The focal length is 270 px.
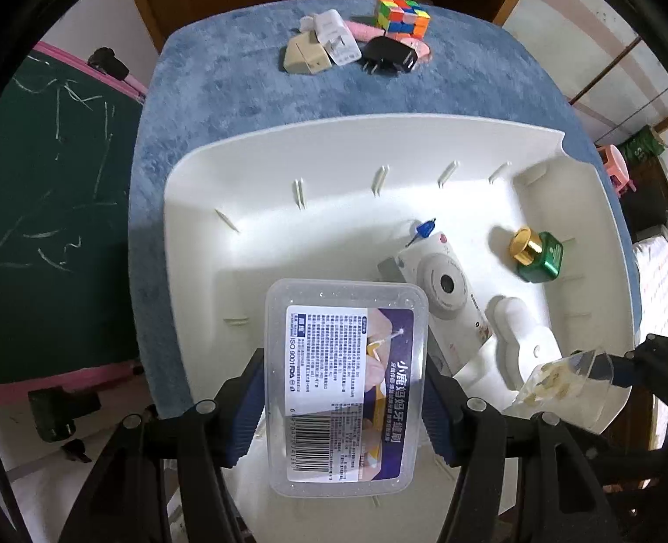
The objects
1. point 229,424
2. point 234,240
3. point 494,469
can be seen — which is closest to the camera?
point 494,469

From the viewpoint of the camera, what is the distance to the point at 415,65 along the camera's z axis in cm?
22.9

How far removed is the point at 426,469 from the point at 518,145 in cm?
26.0

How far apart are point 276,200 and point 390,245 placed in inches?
3.44

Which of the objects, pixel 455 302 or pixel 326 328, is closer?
pixel 326 328

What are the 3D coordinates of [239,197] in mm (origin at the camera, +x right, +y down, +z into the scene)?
(-60, -47, 160)

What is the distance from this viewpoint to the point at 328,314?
0.088 meters

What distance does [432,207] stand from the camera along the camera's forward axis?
0.202m

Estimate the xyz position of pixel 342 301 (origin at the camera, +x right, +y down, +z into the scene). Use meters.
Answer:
(0.003, 0.010, 0.089)

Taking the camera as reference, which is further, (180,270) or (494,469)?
(180,270)

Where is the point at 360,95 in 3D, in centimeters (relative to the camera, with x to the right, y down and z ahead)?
(2.4, -17.1, 22.0)

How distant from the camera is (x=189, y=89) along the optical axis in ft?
0.700

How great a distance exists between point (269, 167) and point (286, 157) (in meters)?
0.012

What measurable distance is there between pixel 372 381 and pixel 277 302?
0.042 metres

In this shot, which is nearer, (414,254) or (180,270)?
(180,270)

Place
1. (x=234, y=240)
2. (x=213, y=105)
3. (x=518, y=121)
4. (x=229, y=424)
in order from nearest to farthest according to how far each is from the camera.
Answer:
(x=229, y=424) < (x=234, y=240) < (x=213, y=105) < (x=518, y=121)

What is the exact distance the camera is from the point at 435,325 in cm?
15.3

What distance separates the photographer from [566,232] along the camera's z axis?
181 mm

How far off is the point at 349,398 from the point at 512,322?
0.533ft

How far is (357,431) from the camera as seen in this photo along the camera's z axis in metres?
0.082

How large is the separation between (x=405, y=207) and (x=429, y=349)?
0.108 m

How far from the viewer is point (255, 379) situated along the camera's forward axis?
0.088 meters

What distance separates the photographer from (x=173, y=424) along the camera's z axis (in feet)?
0.210
